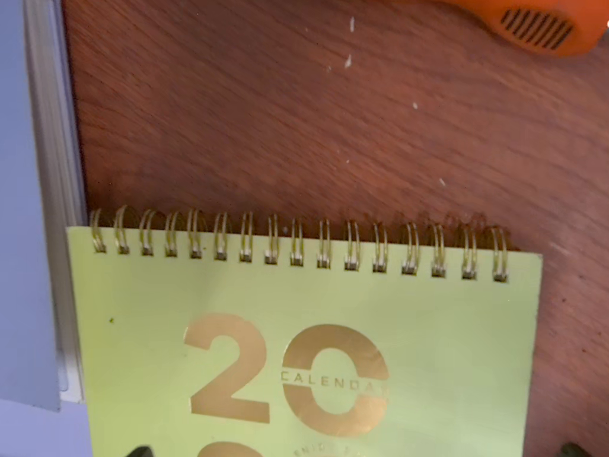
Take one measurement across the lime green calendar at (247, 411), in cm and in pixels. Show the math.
Real size ≈ 14.7 cm
Endpoints: (87, 403), (524, 427)
Apparent size = √((524 - 87)² + (427 - 403)²) = 438 px
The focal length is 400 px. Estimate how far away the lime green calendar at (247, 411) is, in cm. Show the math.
Distance from the camera = focal length × real size / apparent size = 400 × 14.7 / 438 = 13.4 cm
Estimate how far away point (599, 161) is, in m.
0.112
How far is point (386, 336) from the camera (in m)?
0.118
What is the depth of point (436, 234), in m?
0.111
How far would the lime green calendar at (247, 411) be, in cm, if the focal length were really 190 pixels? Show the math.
Distance from the camera = focal length × real size / apparent size = 190 × 14.7 / 438 = 6.4 cm
